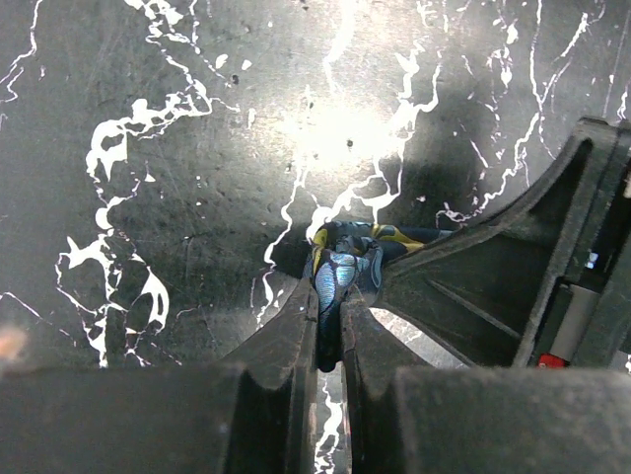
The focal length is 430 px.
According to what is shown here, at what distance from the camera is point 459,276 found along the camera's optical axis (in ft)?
0.560

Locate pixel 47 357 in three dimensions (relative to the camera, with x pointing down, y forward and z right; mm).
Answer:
(58, 208, -128)

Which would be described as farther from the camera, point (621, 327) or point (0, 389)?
point (621, 327)

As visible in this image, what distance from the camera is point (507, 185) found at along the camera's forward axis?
236mm

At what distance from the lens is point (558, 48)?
0.755 feet

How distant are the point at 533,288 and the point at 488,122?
112 mm

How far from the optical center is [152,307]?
21.3 cm

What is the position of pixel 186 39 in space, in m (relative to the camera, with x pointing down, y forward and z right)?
(-0.091, 0.200, -0.059)

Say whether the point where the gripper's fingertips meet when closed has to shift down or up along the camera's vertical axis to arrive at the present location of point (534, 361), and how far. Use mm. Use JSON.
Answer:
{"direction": "down", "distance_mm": 26}

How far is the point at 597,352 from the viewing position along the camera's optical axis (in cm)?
13.1

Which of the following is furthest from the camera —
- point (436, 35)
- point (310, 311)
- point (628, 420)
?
point (436, 35)

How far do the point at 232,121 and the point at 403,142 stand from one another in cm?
8.8

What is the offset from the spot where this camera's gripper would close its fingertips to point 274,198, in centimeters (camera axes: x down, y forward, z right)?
(-3.8, 6.7, -2.5)

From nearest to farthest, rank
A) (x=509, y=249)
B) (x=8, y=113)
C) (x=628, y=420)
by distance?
(x=628, y=420) < (x=509, y=249) < (x=8, y=113)

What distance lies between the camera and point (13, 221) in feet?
0.650

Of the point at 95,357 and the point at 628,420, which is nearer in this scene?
the point at 628,420

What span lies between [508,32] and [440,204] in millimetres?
100

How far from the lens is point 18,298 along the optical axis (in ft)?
0.664

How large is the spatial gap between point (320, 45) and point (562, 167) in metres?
0.132

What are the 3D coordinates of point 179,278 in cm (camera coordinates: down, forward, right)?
(2.1, 21.3, -6.6)

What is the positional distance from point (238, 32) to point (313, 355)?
0.561 ft

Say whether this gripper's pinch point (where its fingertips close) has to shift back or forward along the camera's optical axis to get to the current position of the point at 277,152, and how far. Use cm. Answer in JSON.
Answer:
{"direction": "forward", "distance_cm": 6.4}

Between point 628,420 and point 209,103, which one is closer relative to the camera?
point 628,420

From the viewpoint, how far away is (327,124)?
0.215 meters

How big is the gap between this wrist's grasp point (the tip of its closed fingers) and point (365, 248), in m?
0.023

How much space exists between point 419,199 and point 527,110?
0.081 metres

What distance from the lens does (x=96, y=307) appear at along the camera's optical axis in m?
0.208
